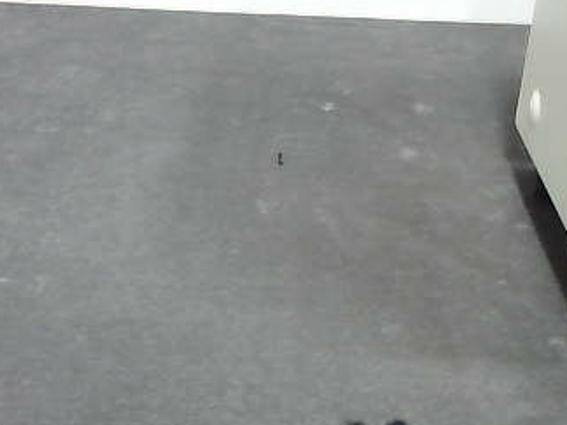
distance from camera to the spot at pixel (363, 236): 39 centimetres
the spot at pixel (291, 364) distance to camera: 31 centimetres
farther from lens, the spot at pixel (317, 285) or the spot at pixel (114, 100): the spot at pixel (114, 100)
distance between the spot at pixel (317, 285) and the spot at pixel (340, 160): 12 centimetres
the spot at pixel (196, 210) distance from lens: 41 centimetres
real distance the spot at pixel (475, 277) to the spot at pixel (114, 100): 28 centimetres
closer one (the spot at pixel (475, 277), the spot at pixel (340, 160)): the spot at pixel (475, 277)
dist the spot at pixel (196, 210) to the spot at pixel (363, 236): 9 centimetres
